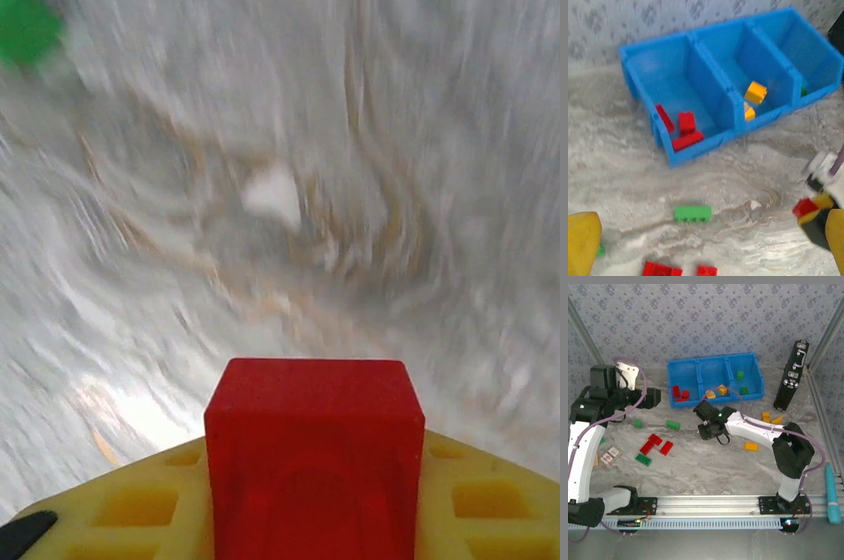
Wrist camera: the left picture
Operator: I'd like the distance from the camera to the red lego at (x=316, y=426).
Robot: As far as I can tell, the red lego at (x=316, y=426) is 6.8cm from the camera.
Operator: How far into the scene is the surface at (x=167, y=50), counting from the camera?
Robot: The surface at (x=167, y=50) sits 16.8cm from the camera.
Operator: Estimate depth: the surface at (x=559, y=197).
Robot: The distance between the lens and the surface at (x=559, y=197) is 15.4cm.
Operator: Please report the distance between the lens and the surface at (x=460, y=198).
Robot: The surface at (x=460, y=198) lies at roughly 15.9cm from the camera.
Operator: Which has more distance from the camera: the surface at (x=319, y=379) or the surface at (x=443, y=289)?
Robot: Between the surface at (x=319, y=379) and the surface at (x=443, y=289), the one that lies farther from the camera is the surface at (x=443, y=289).
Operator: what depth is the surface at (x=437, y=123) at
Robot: From the viewpoint of this photo, the surface at (x=437, y=123) is 15.8cm away.
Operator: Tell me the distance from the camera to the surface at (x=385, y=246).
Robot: The surface at (x=385, y=246) is at a depth of 16.3cm.
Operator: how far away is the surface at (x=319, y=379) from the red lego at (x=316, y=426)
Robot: The actual distance between the red lego at (x=316, y=426) and the surface at (x=319, y=379) is close to 1.1cm.
